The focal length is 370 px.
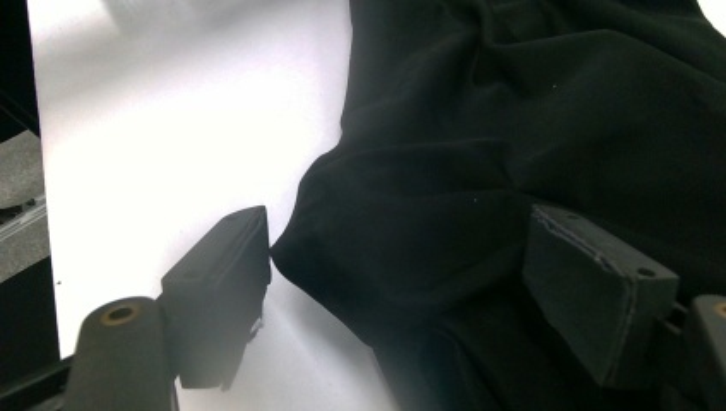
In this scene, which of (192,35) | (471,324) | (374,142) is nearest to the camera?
(471,324)

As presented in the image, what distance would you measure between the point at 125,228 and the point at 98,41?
18.5 cm

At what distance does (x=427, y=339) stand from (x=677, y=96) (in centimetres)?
12.9

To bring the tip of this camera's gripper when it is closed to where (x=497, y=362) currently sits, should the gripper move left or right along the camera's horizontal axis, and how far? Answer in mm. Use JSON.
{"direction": "right", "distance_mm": 24}

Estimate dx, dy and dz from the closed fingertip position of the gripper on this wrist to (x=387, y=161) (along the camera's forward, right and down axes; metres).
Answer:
(0.024, 0.000, -0.022)

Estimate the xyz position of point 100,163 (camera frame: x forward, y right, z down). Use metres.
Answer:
(0.195, -0.138, -0.022)

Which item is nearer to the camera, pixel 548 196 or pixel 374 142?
pixel 548 196

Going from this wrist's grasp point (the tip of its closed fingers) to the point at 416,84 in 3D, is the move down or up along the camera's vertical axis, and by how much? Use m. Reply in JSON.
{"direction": "up", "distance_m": 0.061}

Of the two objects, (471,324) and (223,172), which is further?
(223,172)

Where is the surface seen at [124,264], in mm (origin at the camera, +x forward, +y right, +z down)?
(157, -101, 25)

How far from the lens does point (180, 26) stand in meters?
0.262

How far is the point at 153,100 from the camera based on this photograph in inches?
8.58

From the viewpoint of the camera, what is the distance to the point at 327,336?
12.5cm

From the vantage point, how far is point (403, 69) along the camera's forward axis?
0.586 feet

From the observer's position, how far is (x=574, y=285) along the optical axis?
7.5 centimetres

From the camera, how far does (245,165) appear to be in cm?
17.7

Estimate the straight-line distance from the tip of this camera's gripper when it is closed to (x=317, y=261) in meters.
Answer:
0.025

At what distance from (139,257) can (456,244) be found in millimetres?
132

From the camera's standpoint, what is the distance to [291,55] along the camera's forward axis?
0.219 metres

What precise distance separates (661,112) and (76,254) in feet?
0.792

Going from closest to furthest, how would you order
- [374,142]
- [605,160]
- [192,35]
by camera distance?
[605,160]
[374,142]
[192,35]

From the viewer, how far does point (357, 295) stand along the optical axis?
10.6 centimetres

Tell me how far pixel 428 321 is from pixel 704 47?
0.563 ft

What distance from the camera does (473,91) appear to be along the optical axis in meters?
0.168

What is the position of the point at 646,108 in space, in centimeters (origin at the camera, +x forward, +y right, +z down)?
(13.3, 10.2, -3.5)

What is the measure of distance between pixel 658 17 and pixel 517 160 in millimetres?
129

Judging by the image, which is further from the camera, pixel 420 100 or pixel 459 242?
pixel 420 100
